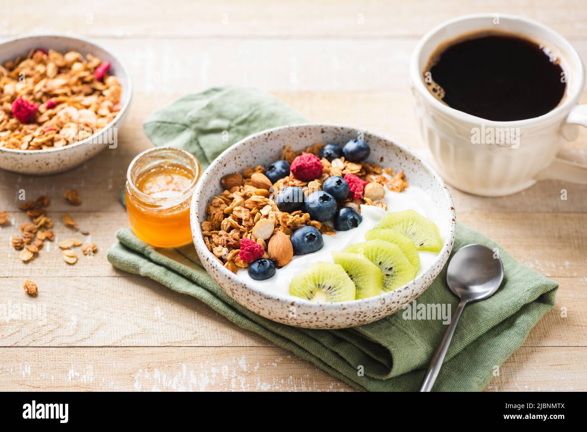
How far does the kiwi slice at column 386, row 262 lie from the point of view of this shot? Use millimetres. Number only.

529

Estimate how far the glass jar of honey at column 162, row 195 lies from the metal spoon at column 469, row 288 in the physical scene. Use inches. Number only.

8

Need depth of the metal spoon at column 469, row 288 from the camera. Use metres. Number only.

0.57

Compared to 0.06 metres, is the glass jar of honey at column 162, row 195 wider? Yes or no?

no

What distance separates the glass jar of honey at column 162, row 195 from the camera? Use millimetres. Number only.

605

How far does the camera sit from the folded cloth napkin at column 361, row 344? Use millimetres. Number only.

548

